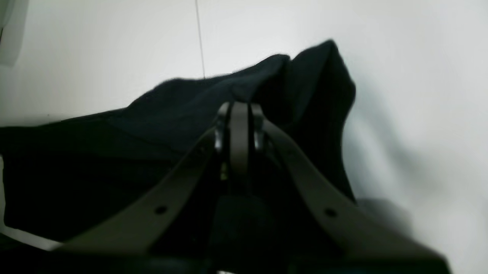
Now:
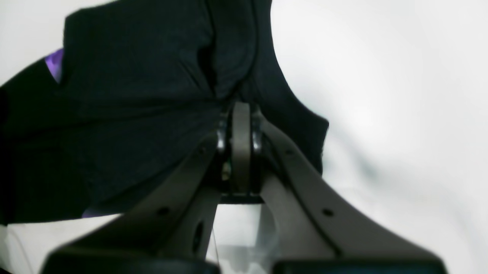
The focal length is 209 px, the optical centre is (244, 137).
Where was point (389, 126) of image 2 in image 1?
[370, 138]
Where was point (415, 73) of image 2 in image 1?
[395, 93]
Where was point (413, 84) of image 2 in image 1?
[393, 102]
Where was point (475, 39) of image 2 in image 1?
[453, 63]
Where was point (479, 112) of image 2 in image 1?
[452, 129]
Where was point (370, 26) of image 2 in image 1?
[357, 50]
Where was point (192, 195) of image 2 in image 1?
on the gripper
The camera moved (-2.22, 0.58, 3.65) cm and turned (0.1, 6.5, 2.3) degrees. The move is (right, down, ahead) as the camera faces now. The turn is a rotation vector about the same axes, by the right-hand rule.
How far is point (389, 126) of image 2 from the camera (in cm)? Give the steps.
Same point in image 1: (370, 138)
Lens distortion: small
With the camera's turn undone = (370, 138) rotated by (-0.1, -6.5, -2.3) degrees = (340, 134)
Parallax in x = 340 - 389 = -49 px
Pixels from centre = 340 - 244 = 96 px
Depth = (focal length · move right - pixels from centre · move ahead) / parallax = (209 · (-2.22) - 96 · 3.65) / (-49) = (-463.98 - 350.4) / (-49) = -814.38 / (-49) = 16.6 cm
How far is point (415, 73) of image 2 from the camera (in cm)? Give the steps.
Same point in image 1: (395, 93)
Lens distortion: small
With the camera's turn undone = (395, 93) rotated by (-0.1, -6.5, -2.3) degrees = (360, 91)
Parallax in x = 360 - 415 = -55 px
Pixels from centre = 360 - 244 = 116 px
Depth = (focal length · move right - pixels from centre · move ahead) / parallax = (209 · (-2.22) - 116 · 3.65) / (-55) = (-463.98 - 423.4) / (-55) = -887.38 / (-55) = 16.1 cm
